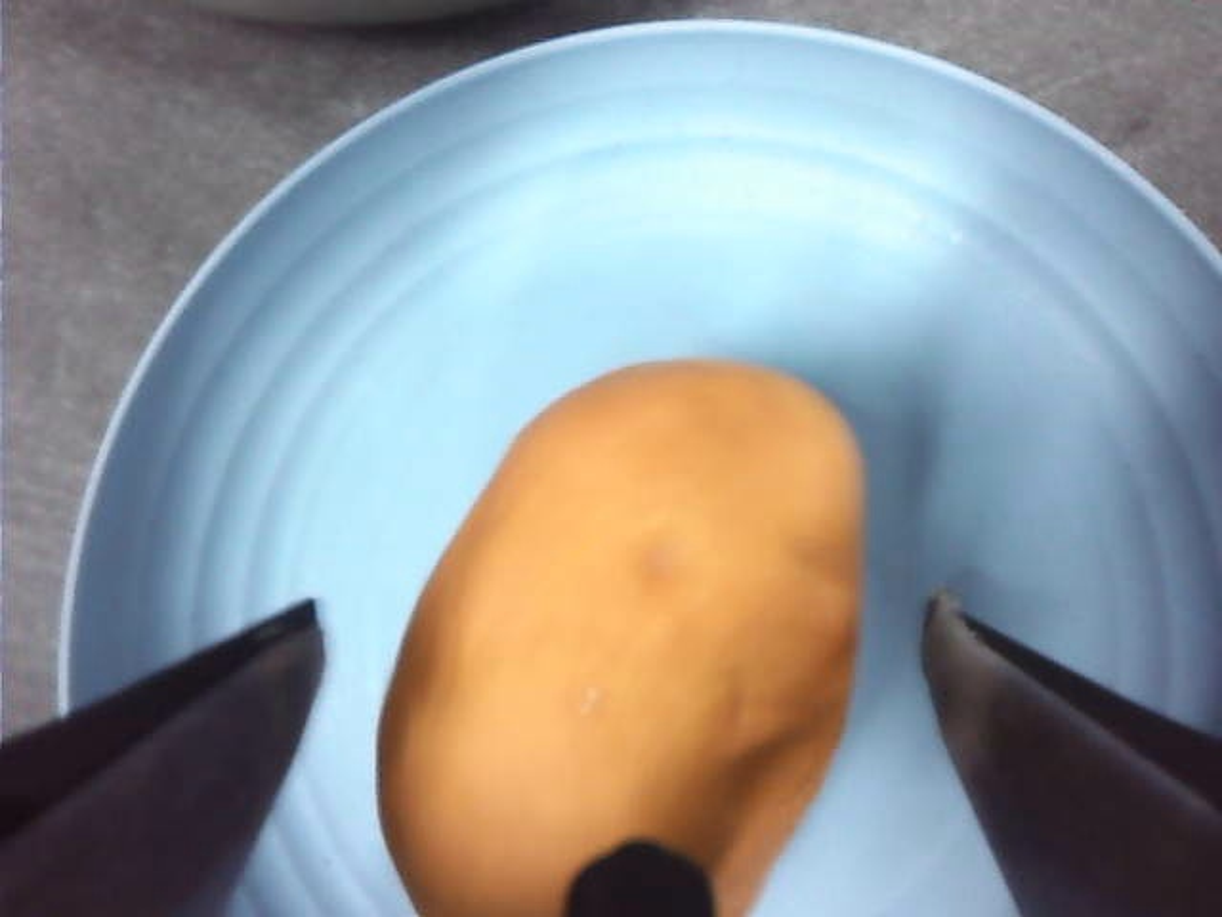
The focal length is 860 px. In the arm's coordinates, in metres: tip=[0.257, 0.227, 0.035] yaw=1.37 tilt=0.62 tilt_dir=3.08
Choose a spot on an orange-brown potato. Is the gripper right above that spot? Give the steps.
Orange-brown potato: pixel (650, 554)
Going straight down, the gripper lands at: (625, 622)
Offset right in the image ≈ 0.006 m
Offset up in the image ≈ 0.005 m
Image right, in the arm's axes = (cos(yaw), sin(yaw)) = (cos(1.37), sin(1.37)) = (0.199, 0.980)
Image up, in the arm's axes = (-sin(yaw), cos(yaw)) = (-0.980, 0.199)
Move = offset right × image right + offset up × image up = 0.006 × (0.199, 0.980) + 0.005 × (-0.980, 0.199) = (-0.004, 0.007) m
Goal = tip + move = (0.257, 0.227) + (-0.004, 0.007) = (0.253, 0.234) m
Length of the move = √((-0.004)² + 0.007²) = 0.008 m
Lined up (within 0.02 m)? 0.008 < 0.02, so yes
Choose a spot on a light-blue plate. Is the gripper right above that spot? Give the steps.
Light-blue plate: pixel (575, 213)
Going straight down, the gripper lands at: (625, 622)
Offset right in the image ≈ -0.012 m
Offset up in the image ≈ 0.077 m
Image right, in the arm's axes = (cos(yaw), sin(yaw)) = (cos(1.37), sin(1.37)) = (0.199, 0.980)
Image up, in the arm's axes = (-sin(yaw), cos(yaw)) = (-0.980, 0.199)
Move = offset right × image right + offset up × image up = -0.012 × (0.199, 0.980) + 0.077 × (-0.980, 0.199) = (-0.078, 0.004) m
Goal = tip + move = (0.257, 0.227) + (-0.078, 0.004) = (0.179, 0.231) m
Length of the move = √((-0.078)² + 0.004²) = 0.078 m
Lined up (within 0.02 m)? 0.078 ≥ 0.02, so no
